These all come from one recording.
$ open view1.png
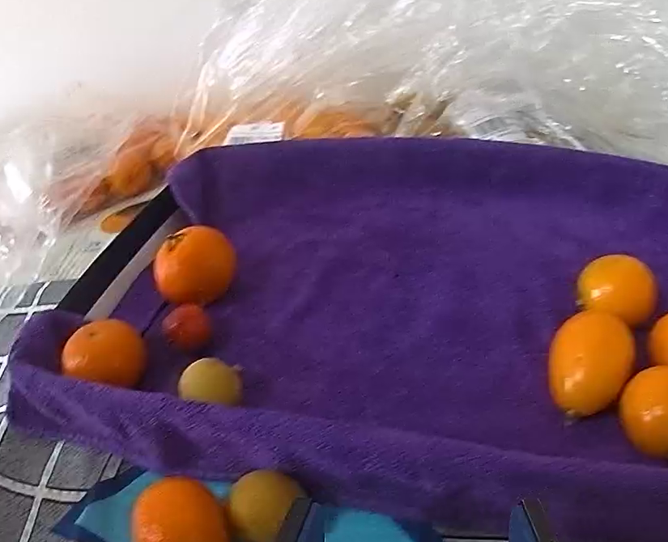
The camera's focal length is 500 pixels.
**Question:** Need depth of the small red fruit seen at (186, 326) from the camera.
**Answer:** 0.217 meters

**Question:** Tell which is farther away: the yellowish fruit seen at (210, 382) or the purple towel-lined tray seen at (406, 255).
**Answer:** the purple towel-lined tray

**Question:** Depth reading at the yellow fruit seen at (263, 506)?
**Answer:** 0.141 meters

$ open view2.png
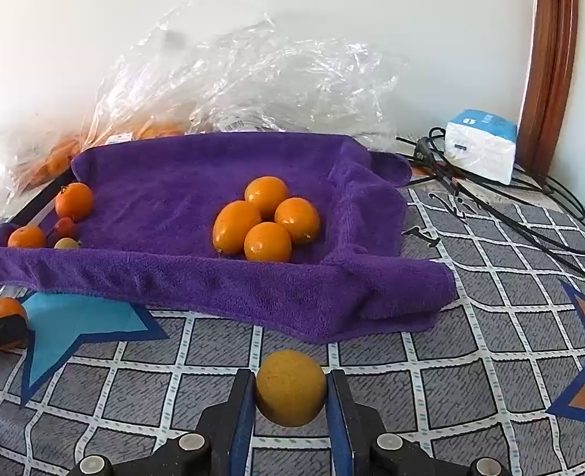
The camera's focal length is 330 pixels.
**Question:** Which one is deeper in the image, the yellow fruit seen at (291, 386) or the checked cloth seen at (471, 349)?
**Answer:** the checked cloth

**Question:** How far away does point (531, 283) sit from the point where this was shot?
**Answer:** 0.201 meters

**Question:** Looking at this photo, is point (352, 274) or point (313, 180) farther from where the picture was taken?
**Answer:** point (313, 180)

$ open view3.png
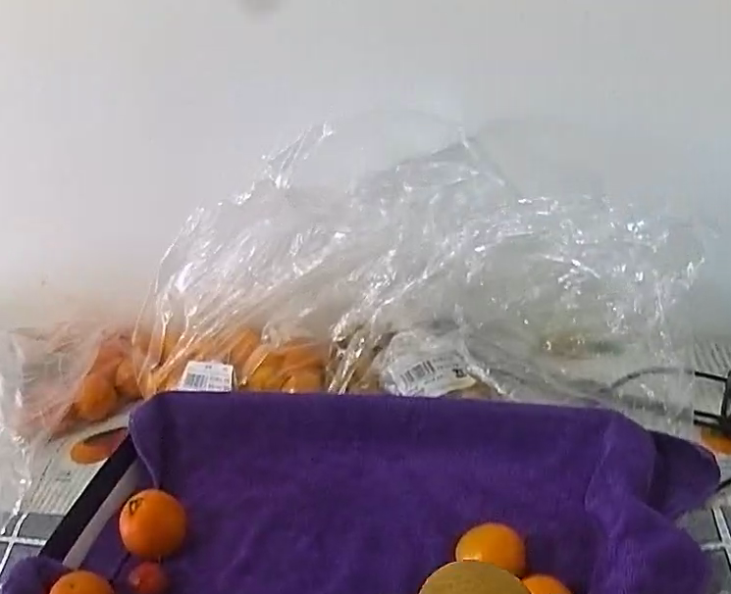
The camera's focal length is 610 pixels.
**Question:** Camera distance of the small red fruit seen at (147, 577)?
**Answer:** 0.292 meters

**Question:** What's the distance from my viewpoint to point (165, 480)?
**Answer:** 0.383 meters

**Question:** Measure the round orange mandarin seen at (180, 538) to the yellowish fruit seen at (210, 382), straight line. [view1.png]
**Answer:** 0.066 meters

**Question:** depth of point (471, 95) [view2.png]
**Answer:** 0.442 meters

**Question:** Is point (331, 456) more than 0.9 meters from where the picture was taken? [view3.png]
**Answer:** no

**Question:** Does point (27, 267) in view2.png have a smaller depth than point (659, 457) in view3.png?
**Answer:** yes

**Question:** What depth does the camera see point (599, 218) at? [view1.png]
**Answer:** 0.252 meters

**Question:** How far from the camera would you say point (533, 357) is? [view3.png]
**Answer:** 0.404 meters

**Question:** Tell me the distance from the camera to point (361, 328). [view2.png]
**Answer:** 0.175 meters

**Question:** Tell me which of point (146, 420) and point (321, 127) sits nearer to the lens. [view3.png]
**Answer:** point (146, 420)

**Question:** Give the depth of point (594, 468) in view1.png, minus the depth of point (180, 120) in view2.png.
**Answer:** -0.309 meters

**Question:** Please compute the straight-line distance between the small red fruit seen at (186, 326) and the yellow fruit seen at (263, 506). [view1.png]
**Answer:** 0.099 meters

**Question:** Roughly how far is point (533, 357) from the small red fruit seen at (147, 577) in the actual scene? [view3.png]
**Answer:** 0.285 meters

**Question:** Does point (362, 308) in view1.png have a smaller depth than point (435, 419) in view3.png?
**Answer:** yes

